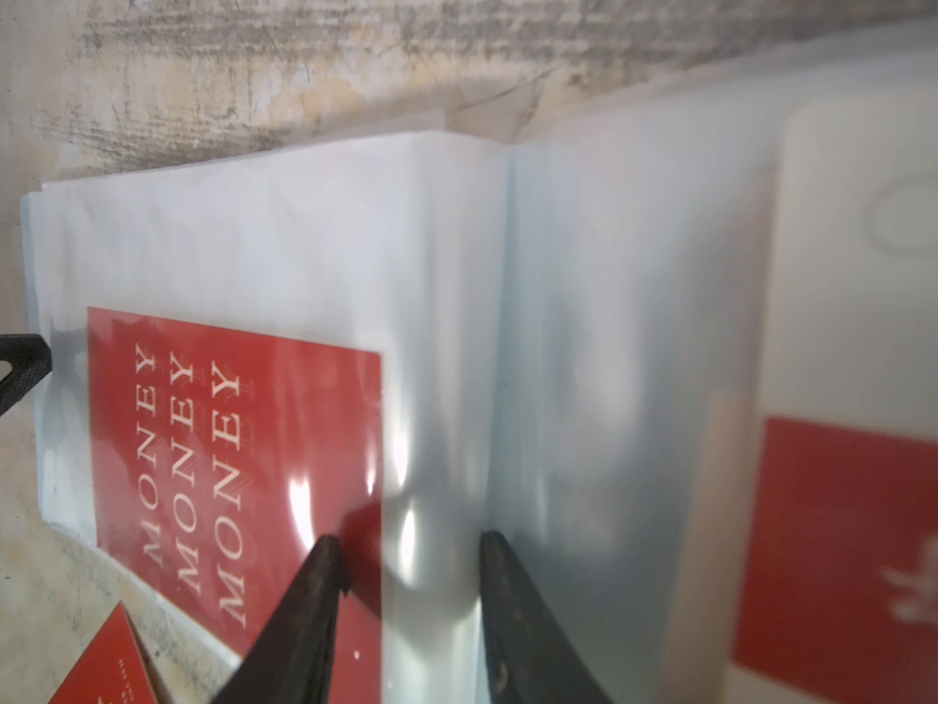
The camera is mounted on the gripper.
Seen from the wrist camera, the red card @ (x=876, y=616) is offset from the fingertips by 2.8 in right.
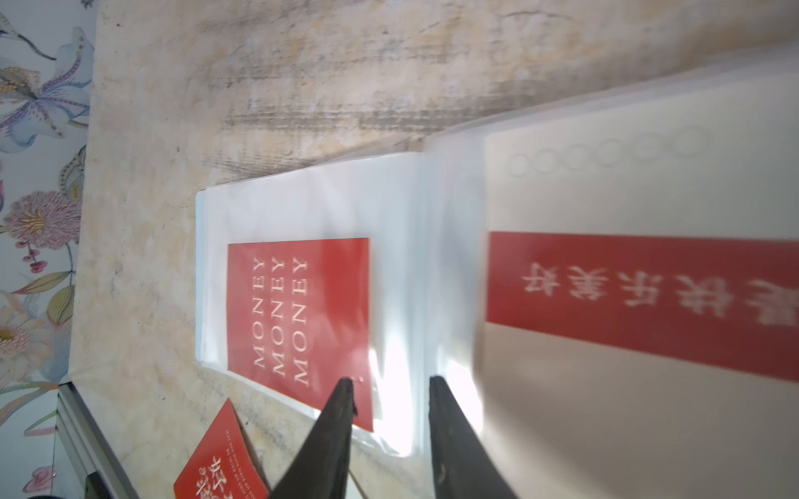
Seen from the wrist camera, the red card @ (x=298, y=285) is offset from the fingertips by 2.2 in left.
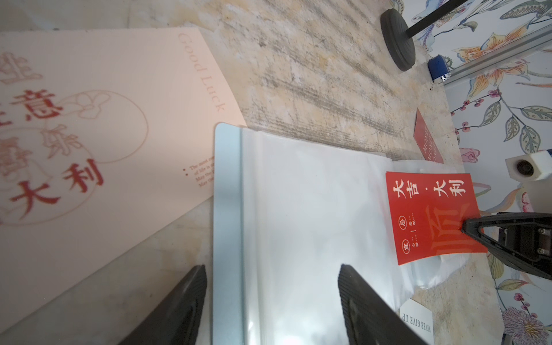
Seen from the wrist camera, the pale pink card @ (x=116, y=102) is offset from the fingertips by 2.9 in left.
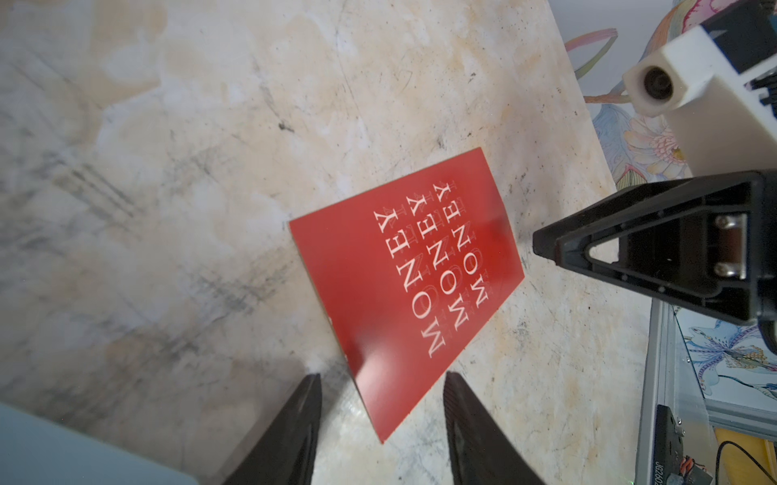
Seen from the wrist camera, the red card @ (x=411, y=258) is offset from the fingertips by 0.5 in right.
